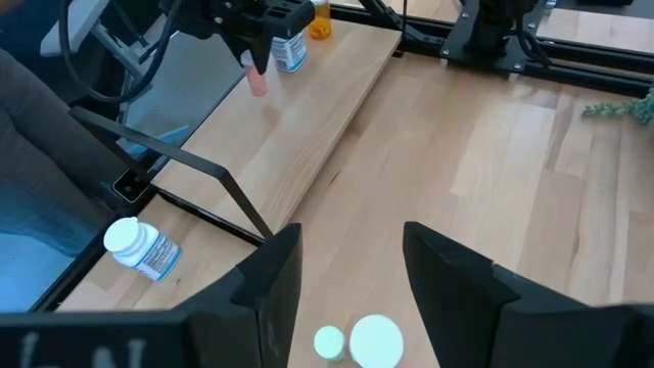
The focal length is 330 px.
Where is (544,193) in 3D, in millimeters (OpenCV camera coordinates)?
(268, 15, 401)

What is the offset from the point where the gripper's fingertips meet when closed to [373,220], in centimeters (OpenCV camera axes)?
(4.9, 3.0, 30.6)

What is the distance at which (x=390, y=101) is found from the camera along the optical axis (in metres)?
0.522

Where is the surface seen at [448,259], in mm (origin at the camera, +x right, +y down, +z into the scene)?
(29, 18, 77)

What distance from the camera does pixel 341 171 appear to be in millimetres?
461

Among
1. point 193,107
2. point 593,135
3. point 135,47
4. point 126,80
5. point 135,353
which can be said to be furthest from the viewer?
point 135,47

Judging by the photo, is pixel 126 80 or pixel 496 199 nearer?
pixel 496 199

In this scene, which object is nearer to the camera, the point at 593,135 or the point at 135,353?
the point at 135,353

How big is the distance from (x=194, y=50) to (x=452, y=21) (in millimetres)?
2066

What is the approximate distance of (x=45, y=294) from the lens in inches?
16.20

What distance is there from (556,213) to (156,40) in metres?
2.734

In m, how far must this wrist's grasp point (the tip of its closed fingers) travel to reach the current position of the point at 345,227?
0.308

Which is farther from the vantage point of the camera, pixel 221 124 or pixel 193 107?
pixel 193 107

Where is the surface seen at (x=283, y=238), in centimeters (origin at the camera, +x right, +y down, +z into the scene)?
(-1.1, 1.5, 9.0)

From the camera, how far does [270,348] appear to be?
0.215 ft

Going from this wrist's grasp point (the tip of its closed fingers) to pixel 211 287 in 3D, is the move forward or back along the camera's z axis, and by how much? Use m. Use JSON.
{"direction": "back", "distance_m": 0.045}

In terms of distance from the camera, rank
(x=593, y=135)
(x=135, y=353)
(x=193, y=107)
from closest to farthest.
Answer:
(x=135, y=353) < (x=593, y=135) < (x=193, y=107)

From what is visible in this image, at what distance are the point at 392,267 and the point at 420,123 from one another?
22.5 centimetres

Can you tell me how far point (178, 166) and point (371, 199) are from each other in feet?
0.870

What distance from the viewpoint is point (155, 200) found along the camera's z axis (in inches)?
18.83

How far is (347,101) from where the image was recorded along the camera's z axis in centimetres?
47.2

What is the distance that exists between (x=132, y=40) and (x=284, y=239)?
2855 mm

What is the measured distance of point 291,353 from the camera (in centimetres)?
34.4

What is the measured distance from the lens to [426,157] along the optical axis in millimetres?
455

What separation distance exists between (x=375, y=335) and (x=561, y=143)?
36.3cm

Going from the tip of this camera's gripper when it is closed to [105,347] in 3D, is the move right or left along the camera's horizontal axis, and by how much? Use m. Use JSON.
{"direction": "left", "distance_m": 0.034}

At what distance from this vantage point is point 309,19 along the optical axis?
1.156 ft
